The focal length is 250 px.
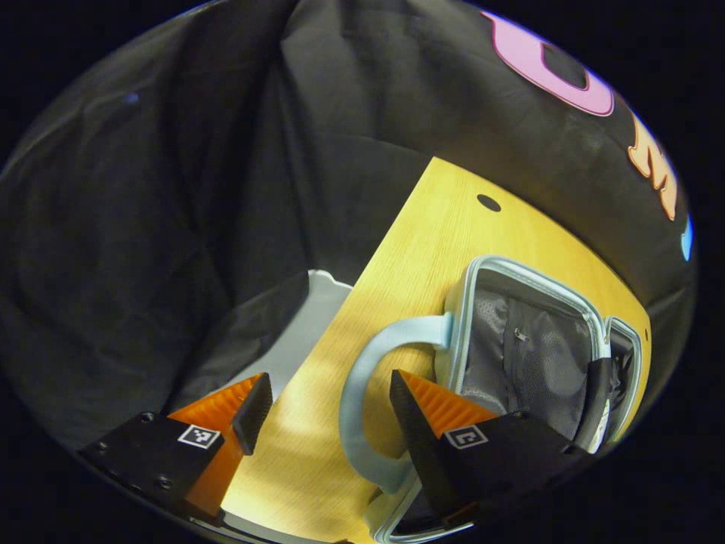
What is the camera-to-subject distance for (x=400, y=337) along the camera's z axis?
0.180m

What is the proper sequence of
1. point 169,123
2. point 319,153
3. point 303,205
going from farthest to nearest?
point 303,205
point 319,153
point 169,123

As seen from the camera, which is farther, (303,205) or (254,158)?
(303,205)

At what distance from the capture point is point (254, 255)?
547 millimetres

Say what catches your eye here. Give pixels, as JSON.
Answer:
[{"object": "handle", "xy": [354, 392]}]

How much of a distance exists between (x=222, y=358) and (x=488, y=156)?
0.881 meters

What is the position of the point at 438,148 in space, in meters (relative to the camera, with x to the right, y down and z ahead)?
(0.176, -0.308, 0.454)

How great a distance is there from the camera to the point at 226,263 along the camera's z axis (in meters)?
0.465

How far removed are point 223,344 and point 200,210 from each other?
0.422 metres

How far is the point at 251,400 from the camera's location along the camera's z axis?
3.66 inches

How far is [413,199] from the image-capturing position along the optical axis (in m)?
0.348

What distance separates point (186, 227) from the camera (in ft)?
1.058

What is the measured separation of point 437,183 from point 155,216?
1.538ft

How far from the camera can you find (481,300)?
0.731 ft

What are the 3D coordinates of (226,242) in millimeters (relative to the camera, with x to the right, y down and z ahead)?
(-278, -72, 440)

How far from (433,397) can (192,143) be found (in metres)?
0.440

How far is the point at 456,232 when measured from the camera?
318mm

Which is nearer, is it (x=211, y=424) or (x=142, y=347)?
(x=211, y=424)
